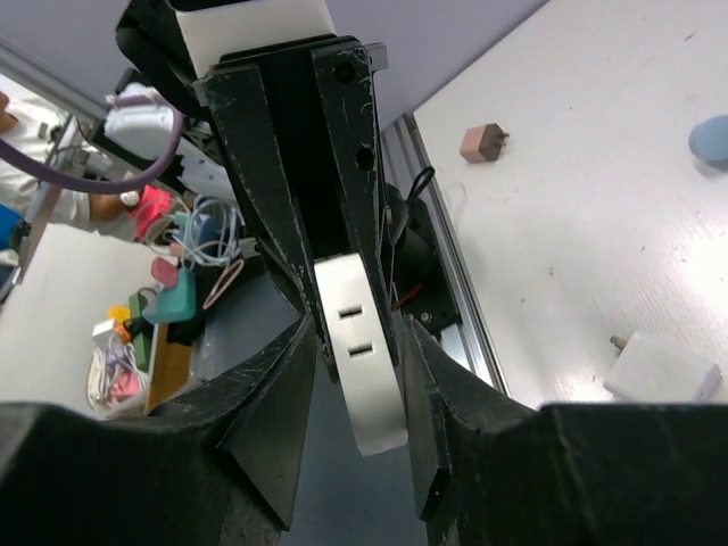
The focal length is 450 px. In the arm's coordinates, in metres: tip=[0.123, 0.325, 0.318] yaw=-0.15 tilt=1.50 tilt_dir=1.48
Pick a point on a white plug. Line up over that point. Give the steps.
White plug: at (653, 372)
Spot straight below the gripper: (376, 335)
Error right in the image ~ 0.041 m
Error up in the image ~ 0.055 m (measured parallel to the ground, though from here the point appears below the landing spot)
Image right, in the arm's axes = (cos(yaw), sin(yaw)) = (cos(-0.15), sin(-0.15)) = (0.989, -0.149)
Image up, in the arm's axes = (-sin(yaw), cos(yaw)) = (0.149, 0.989)
Move = error right * image right + error up * image up = 0.041 * (0.989, -0.149) + 0.055 * (0.149, 0.989) = (0.049, 0.048) m
New position = tip + move = (0.123, 0.325) + (0.049, 0.048) = (0.172, 0.373) m
Length of the move = sqrt(0.049**2 + 0.048**2) = 0.069 m
Already lined up (within 0.02 m)? 0.069 >= 0.02, so no
